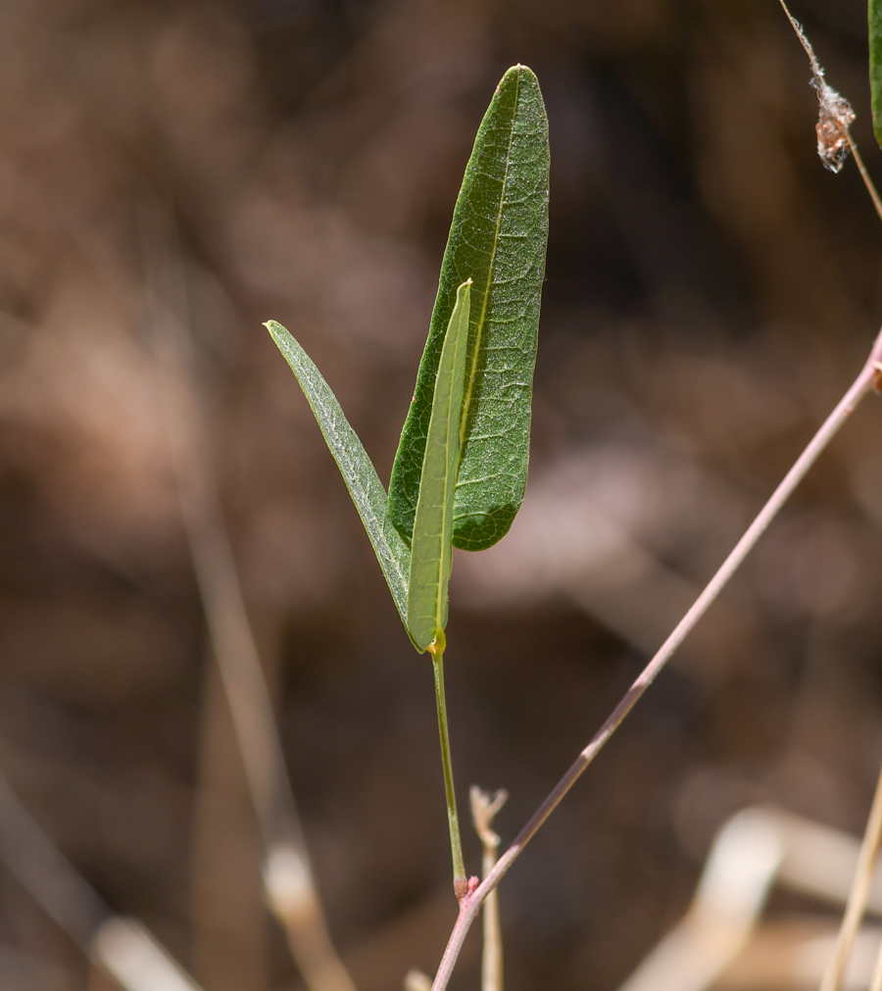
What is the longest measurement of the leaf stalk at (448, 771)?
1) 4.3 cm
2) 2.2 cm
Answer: 2) 2.2 cm
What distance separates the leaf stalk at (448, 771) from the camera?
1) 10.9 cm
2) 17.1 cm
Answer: 1) 10.9 cm
